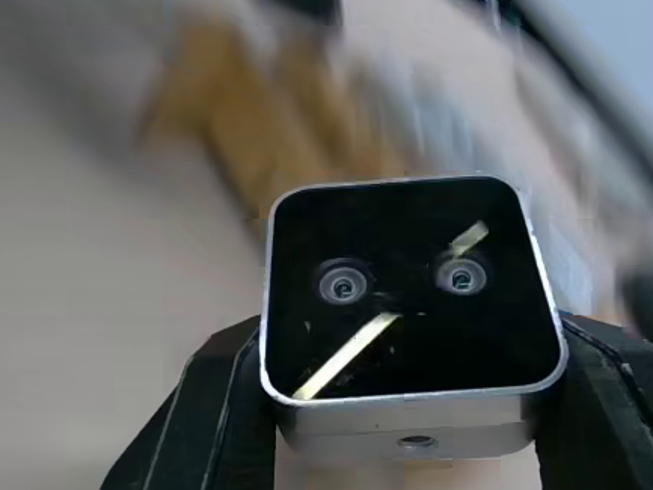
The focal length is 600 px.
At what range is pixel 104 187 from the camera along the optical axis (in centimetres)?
19.5

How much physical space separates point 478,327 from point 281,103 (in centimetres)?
15.3

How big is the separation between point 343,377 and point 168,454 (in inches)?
0.99

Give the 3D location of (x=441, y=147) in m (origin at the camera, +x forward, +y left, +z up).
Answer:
(0.285, -0.054, 0.046)

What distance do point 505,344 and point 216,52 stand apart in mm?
173

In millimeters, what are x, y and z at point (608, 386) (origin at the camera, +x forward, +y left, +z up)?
(67, -33, -17)

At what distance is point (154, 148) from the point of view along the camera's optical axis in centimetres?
22.2

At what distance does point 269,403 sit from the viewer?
7.7 centimetres

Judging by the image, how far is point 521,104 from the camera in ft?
1.84

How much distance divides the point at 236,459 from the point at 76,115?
0.587ft

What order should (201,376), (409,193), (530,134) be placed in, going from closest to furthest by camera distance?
(201,376), (409,193), (530,134)

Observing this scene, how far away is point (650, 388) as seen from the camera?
2.61 inches

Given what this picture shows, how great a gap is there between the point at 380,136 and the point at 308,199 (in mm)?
156

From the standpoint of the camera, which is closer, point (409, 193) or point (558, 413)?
point (558, 413)

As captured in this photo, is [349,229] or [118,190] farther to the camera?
[118,190]

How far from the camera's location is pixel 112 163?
20.5 cm

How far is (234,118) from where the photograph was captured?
0.23m

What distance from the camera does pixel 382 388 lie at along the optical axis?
0.08m

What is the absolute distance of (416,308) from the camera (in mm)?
85

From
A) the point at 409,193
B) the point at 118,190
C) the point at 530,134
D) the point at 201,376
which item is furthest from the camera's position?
the point at 530,134

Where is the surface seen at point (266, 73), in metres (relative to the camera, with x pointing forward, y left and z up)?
(0.223, 0.022, 0.063)

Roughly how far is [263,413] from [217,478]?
1.7 centimetres

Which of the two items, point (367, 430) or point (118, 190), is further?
point (118, 190)
